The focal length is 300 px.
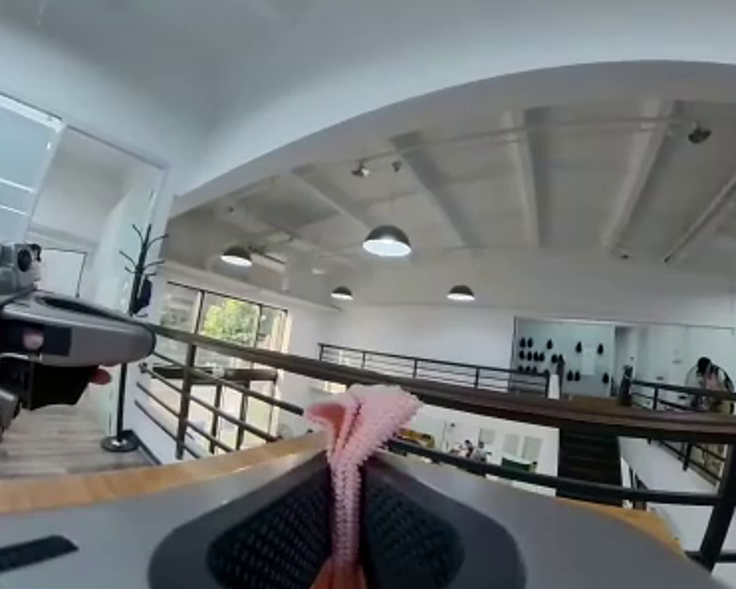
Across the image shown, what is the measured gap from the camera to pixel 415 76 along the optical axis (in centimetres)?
116.4

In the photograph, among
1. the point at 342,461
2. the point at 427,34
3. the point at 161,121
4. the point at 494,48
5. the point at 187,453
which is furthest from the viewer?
the point at 161,121

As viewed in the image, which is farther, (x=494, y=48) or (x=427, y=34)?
(x=427, y=34)

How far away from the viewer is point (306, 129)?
4.837 ft

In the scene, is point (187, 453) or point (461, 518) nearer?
point (461, 518)

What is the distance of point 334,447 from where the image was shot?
94 millimetres

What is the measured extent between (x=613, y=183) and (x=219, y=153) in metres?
4.29

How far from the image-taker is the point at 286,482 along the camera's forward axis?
7.5 centimetres

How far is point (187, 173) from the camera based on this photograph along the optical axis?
7.441ft

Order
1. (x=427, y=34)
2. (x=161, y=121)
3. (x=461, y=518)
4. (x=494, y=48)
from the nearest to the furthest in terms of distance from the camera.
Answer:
(x=461, y=518) → (x=494, y=48) → (x=427, y=34) → (x=161, y=121)

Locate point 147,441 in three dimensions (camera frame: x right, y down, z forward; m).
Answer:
(-1.599, 1.064, 1.728)

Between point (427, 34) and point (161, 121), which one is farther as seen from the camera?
point (161, 121)

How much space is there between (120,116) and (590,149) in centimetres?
447.8

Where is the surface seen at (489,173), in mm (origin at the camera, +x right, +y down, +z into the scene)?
(1570, -1569, 3653)

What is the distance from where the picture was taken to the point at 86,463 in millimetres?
1322

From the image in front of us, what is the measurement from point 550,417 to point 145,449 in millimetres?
2414

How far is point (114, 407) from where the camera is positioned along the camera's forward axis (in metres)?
1.72

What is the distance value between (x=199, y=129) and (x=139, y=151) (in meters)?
0.61

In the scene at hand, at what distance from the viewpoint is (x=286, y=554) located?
2.62 inches

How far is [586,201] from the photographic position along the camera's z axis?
11.725 feet

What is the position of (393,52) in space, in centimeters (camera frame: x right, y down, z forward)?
(14.3, -121.2, 128.8)

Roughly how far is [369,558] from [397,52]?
5.781 ft

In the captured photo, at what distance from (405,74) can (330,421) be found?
1.53 metres
